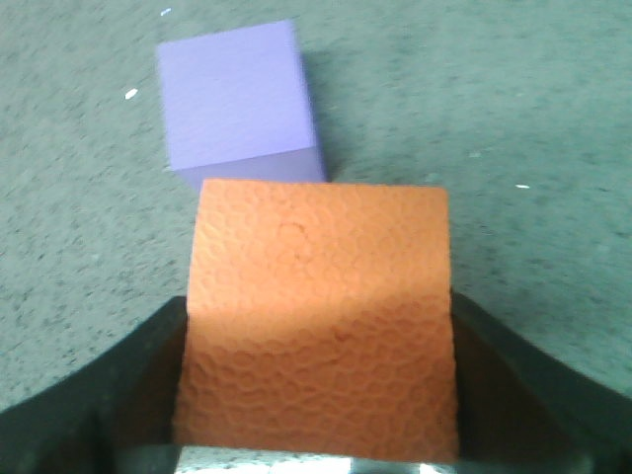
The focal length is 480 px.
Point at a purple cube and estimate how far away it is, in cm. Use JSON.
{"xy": [235, 99], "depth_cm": 20.5}
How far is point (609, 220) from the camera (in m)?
0.234
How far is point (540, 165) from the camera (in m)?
0.244
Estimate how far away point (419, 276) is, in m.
0.106
